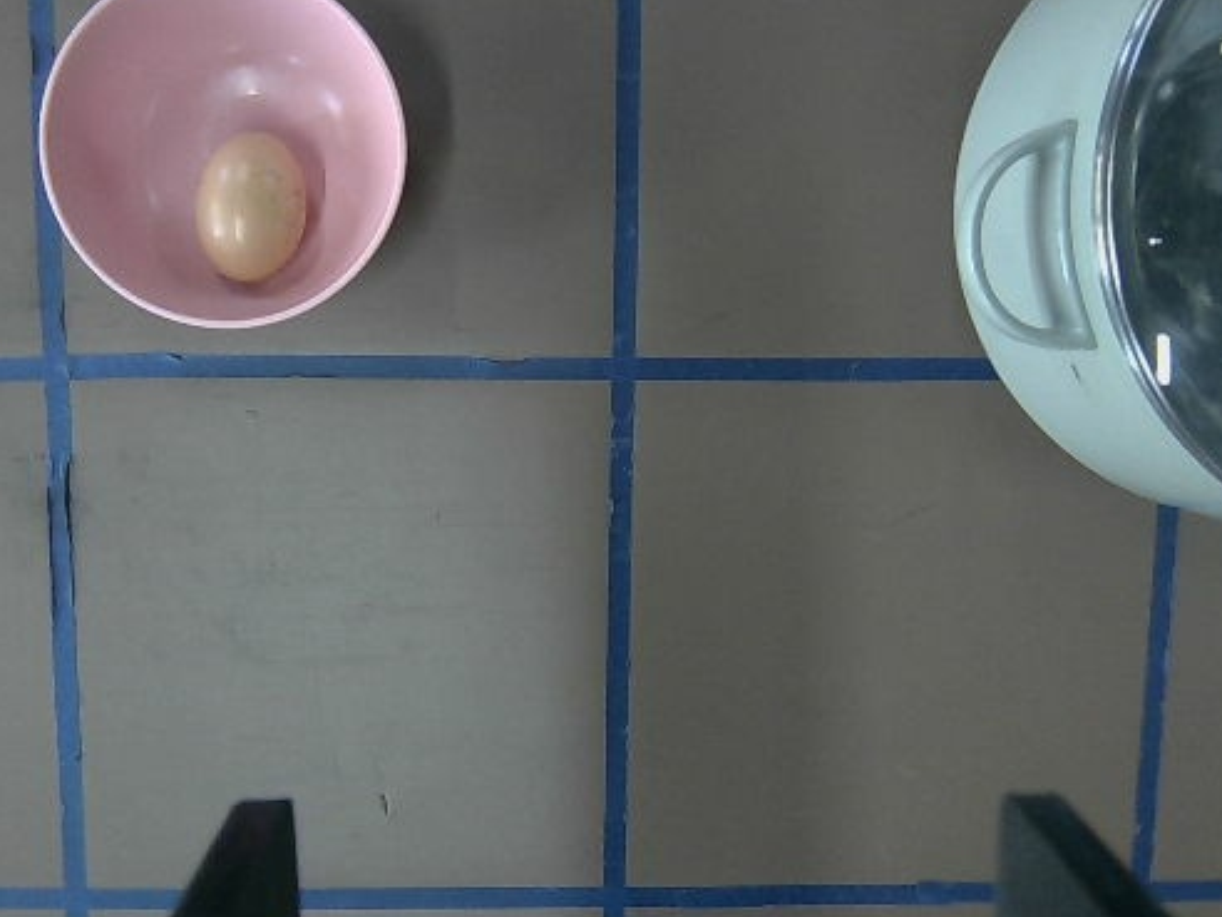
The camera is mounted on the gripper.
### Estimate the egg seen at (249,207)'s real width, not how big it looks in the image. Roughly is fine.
4 cm

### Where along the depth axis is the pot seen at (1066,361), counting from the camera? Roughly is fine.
37 cm

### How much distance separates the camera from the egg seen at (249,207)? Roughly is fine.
44 cm

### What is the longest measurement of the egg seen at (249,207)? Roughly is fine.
6 cm

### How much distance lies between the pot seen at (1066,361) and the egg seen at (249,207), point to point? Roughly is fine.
30 cm

